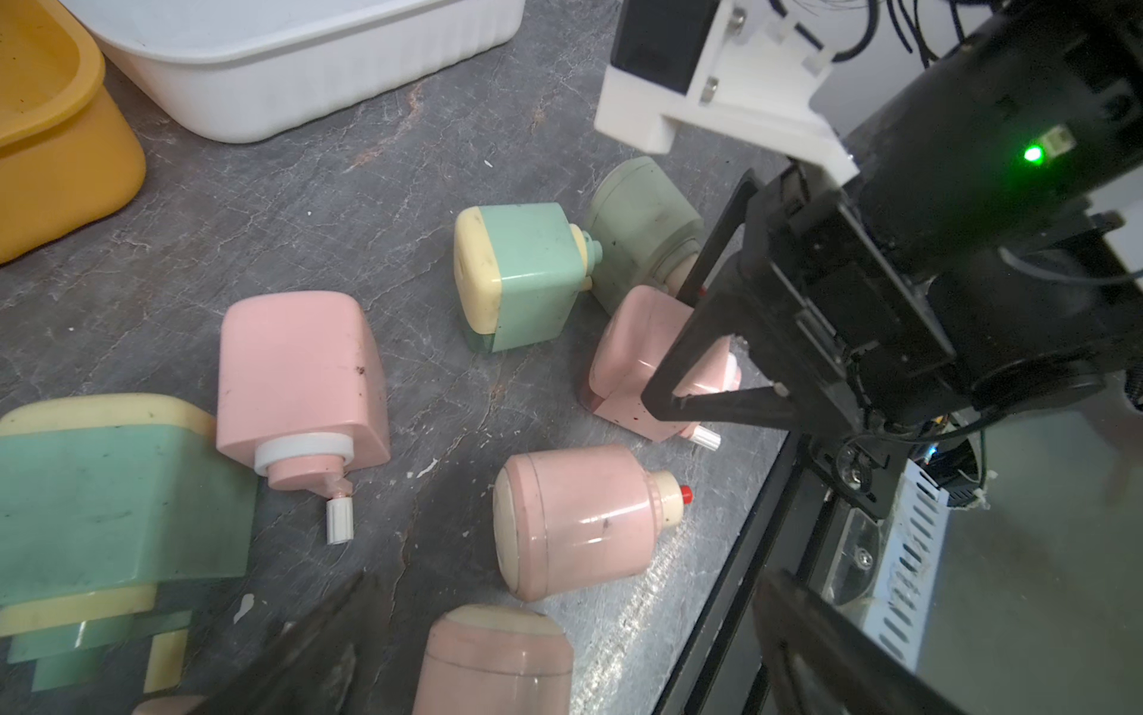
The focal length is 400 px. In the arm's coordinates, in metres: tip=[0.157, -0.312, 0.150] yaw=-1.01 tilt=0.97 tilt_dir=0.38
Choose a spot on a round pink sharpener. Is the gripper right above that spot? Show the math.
Round pink sharpener: pixel (494, 662)
Spot straight below the gripper: (523, 586)
Gap right in the picture ≈ -0.011 m
Gap up in the picture ≈ -0.021 m
Picture right, in the arm's axes = (cos(yaw), sin(yaw)) = (cos(-1.01), sin(-1.01)) = (0.532, -0.847)
Picture up, in the arm's axes = (-sin(yaw), cos(yaw)) = (0.847, 0.532)
Move = gap right * picture right + gap up * picture up = -0.011 * (0.532, -0.847) + (-0.021) * (0.847, 0.532) = (-0.024, -0.002) m
Goal = tip + move = (0.157, -0.312) + (-0.024, -0.002) = (0.133, -0.314) m
Distance to move = sqrt((-0.024)^2 + (-0.002)^2) = 0.024 m
Lined up (within 0.02 m)? 0.024 >= 0.02, so no
